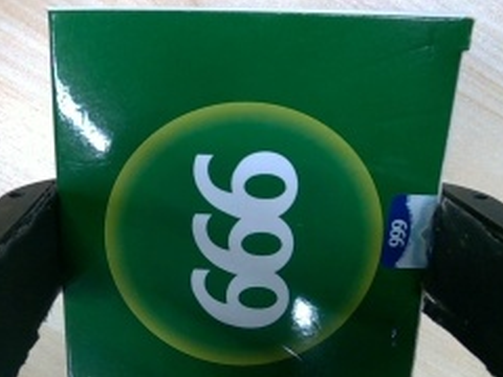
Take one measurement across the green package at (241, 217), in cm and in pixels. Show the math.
Actual size ≈ 6.5 cm
Opposite edges: (62, 214), (403, 220)
Size in the image = √((403 − 62)² + (220 − 214)²) = 341 px
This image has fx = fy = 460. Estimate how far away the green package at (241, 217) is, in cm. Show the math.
Depth = focal length × actual size / size in the image = 460 × 6.5 / 341 = 8.8 cm
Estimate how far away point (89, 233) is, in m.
0.090
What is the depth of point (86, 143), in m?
0.086
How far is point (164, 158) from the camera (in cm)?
8.5
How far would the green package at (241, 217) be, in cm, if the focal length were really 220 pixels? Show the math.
Depth = focal length × actual size / size in the image = 220 × 6.5 / 341 = 4.2 cm
